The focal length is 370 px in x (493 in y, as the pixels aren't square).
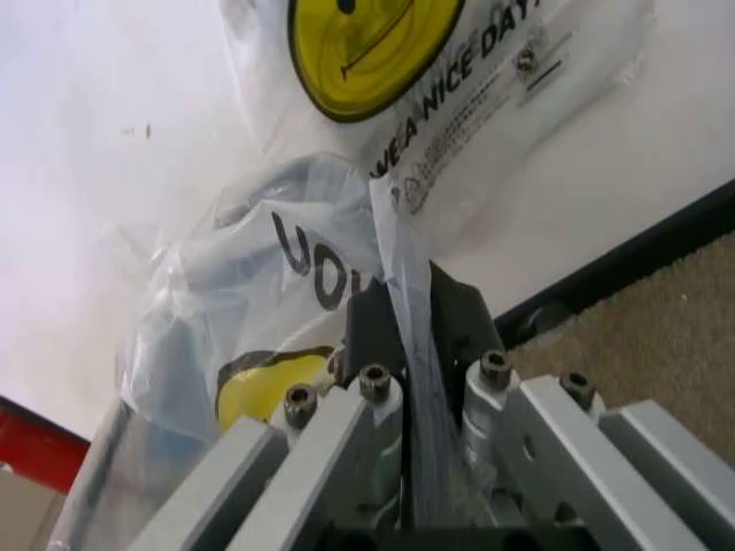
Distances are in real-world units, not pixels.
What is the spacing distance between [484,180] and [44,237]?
50.7 cm

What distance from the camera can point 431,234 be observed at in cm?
37.7

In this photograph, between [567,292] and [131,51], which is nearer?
[131,51]

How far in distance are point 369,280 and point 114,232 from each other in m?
0.42

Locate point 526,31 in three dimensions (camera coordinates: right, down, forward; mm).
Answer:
(133, -152, 304)

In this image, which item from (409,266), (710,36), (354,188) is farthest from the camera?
(710,36)

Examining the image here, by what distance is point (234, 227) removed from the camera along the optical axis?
0.16 m

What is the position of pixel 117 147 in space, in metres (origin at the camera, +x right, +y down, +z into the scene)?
(-0.251, -0.100, 0.376)

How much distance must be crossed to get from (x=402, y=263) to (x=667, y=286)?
1.471 feet

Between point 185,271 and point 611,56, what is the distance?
356 mm

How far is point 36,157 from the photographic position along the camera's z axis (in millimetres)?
384

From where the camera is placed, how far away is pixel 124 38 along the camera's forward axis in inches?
12.59

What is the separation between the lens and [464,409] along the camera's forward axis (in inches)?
3.70

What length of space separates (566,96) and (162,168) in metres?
0.40

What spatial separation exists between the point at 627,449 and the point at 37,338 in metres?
0.71

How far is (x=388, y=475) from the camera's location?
9.0cm

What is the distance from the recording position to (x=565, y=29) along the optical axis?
30.4 centimetres

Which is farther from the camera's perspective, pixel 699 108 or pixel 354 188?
pixel 699 108

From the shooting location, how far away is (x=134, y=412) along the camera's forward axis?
199mm

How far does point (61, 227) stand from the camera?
0.43 metres

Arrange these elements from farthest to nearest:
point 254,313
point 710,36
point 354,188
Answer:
point 710,36 > point 254,313 > point 354,188

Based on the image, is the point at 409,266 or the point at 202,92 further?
the point at 202,92

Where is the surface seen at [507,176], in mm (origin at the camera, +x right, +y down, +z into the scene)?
(144, -78, 377)
